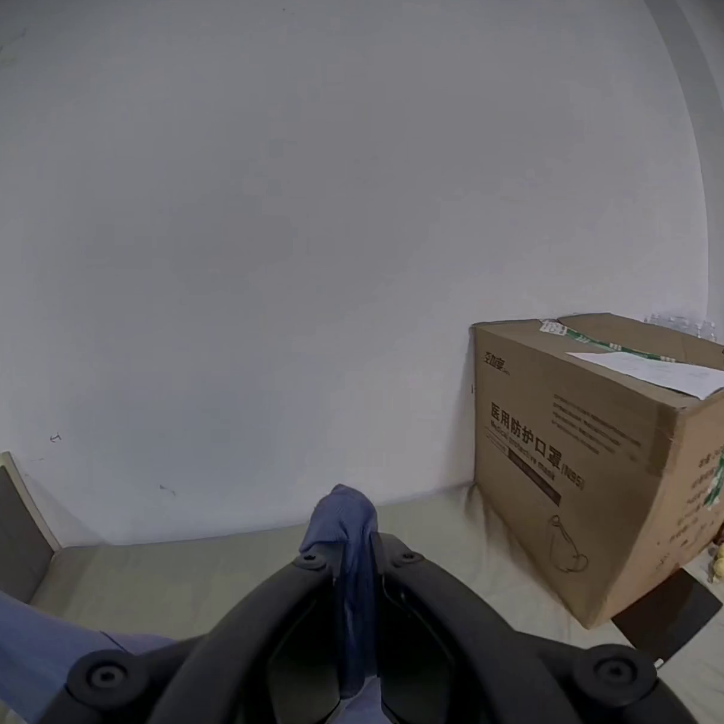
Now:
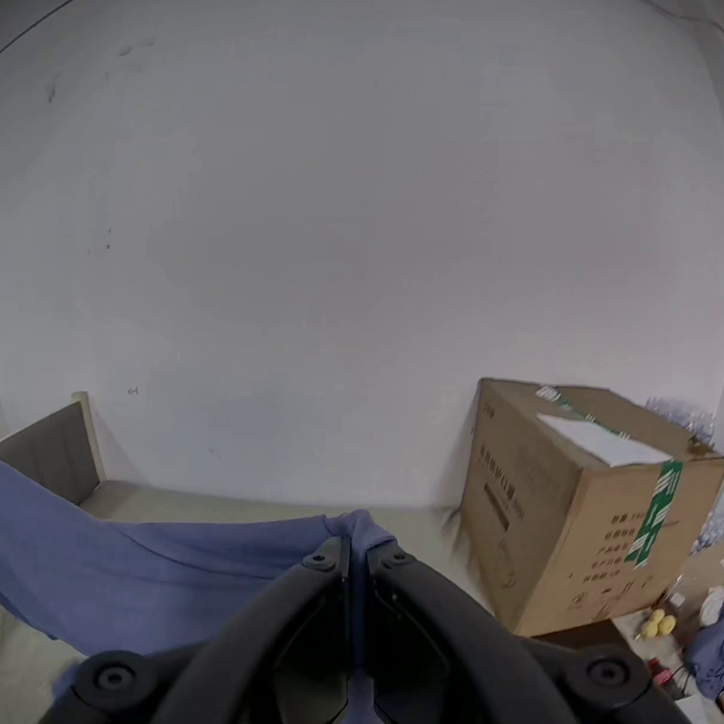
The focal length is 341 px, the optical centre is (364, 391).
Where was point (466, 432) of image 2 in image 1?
[466, 394]
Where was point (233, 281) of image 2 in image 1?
[143, 267]
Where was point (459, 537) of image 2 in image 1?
[488, 519]
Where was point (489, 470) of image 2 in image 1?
[512, 433]
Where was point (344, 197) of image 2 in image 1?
[268, 133]
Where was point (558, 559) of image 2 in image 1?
[644, 524]
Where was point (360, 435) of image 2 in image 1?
[342, 425]
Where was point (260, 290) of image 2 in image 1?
[180, 270]
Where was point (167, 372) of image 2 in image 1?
[89, 404]
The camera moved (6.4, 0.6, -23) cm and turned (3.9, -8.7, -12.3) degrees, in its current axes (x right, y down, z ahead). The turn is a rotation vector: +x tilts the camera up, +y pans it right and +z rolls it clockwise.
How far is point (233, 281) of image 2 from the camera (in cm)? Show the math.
Same point in image 1: (143, 267)
Lens distortion: too large to triangulate
Depth ≈ 97.4 cm
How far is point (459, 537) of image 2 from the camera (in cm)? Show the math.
Same point in image 1: (488, 519)
Lens distortion: too large to triangulate
Depth ≈ 100.5 cm
